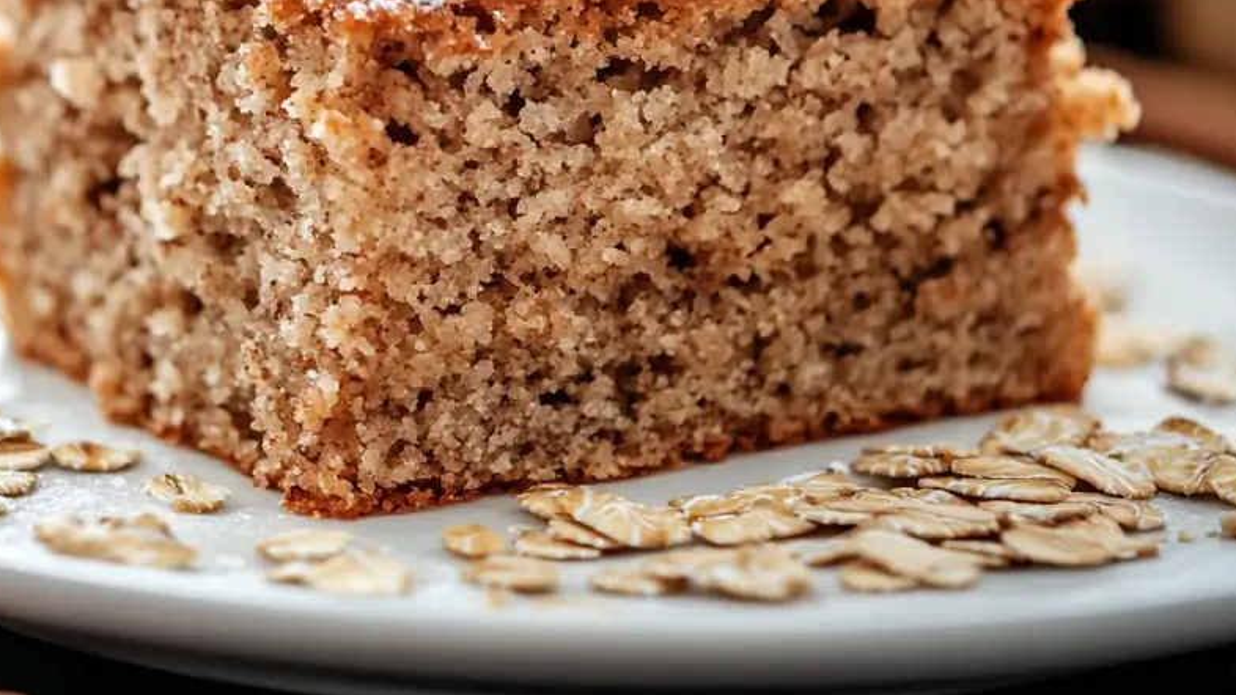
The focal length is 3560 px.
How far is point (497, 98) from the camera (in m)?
0.280
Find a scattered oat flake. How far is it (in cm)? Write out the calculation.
Location: (114, 541)
Edges: (32, 529), (198, 554)
Size in the image = √((198 − 32)² + (554 − 529)²) = 168 px
Actual size ≈ 1.2 cm
Distance from the camera = focal length × actual size ÷ size in the image = 3560 × 1.2 ÷ 168 = 25.4 cm
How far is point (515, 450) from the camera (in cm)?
28.7
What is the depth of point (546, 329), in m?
0.286
